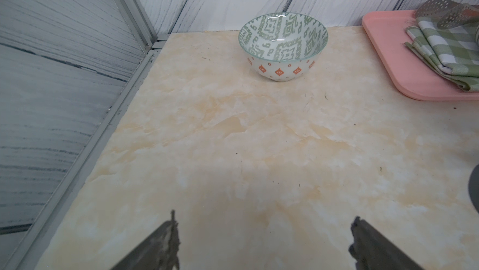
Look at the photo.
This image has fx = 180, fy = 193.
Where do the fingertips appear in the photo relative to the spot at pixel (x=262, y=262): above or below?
In the photo, the fingertips are above the spot at pixel (x=262, y=262).
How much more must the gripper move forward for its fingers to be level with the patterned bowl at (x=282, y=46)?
About 11 inches.
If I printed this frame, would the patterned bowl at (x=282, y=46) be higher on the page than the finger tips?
Yes.
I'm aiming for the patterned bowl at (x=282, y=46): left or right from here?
I'm going with right.
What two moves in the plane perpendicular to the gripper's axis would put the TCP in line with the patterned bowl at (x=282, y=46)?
You'd move 2 inches right and 2 inches up.
